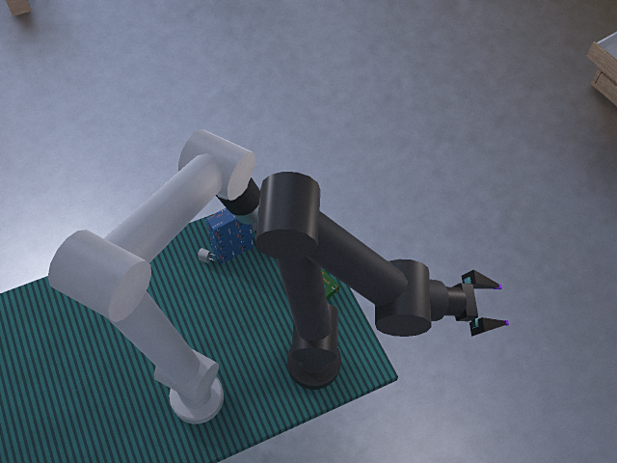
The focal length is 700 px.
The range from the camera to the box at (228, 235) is 1.66 metres.
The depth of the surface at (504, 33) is 3.30 metres.
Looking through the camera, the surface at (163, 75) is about 3.14 metres away.
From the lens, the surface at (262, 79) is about 3.14 metres away.
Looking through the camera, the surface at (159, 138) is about 2.96 metres away.
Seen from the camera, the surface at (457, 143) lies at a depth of 2.97 metres.
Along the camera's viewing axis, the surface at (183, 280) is 1.72 metres out.
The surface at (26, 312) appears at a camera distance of 1.67 metres.
